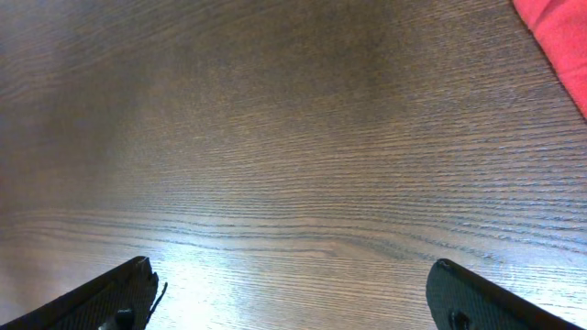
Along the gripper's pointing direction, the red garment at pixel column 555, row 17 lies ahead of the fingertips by 7.8 centimetres.
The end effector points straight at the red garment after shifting 11.9 centimetres right and 7.6 centimetres up.
